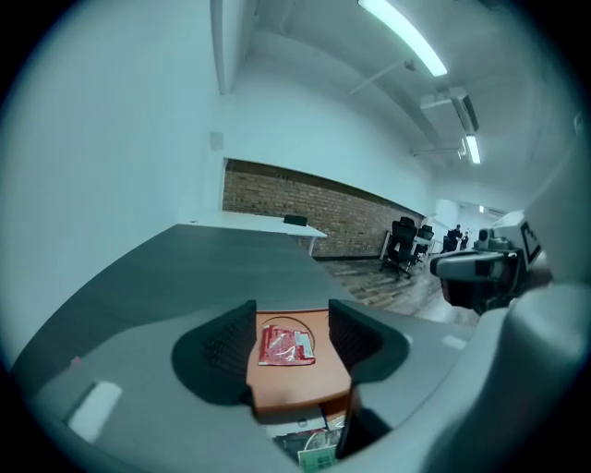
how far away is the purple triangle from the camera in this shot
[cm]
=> I don't see any purple triangle in this image.
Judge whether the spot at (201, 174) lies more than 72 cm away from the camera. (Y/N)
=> Y
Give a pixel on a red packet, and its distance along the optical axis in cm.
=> (287, 345), 16 cm
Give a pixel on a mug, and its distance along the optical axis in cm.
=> This image doesn't seem to have a mug in it.
